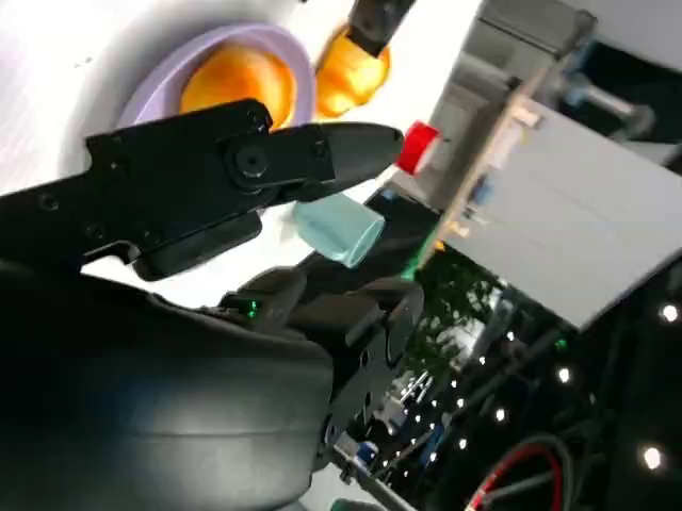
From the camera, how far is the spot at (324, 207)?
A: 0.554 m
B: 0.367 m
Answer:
A
